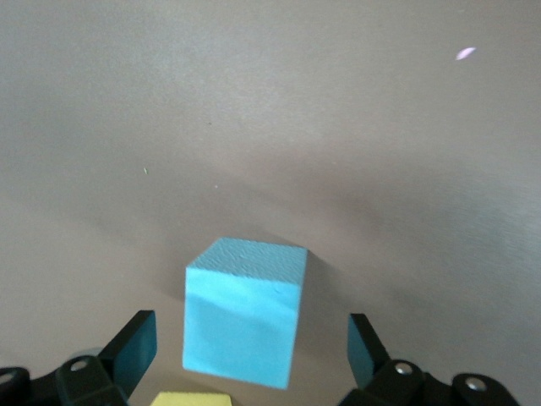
Confirm or deny: the light blue block located at (243,283) is wider than 90 mm. Reply YES or NO.
NO
Range to the light blue block located at (243,283), in mm? Just the number.
162
